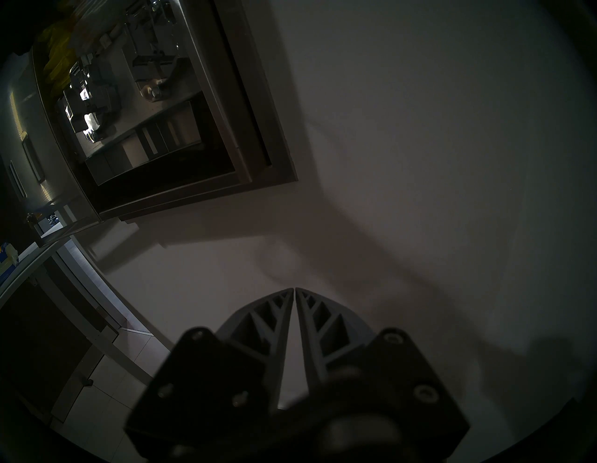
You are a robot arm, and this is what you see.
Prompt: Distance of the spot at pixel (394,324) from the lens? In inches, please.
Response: Depth: 13.7 in.

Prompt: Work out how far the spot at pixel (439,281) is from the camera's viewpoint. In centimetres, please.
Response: The spot at pixel (439,281) sits about 28.3 cm away.

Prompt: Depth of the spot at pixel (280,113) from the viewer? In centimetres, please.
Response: Somewhere near 22.3 cm.

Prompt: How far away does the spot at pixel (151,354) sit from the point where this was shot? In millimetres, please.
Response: Estimated at 1388 mm.

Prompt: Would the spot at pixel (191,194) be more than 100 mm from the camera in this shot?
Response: Yes

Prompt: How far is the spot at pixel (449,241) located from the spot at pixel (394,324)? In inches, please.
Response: Best guess: 6.7 in.

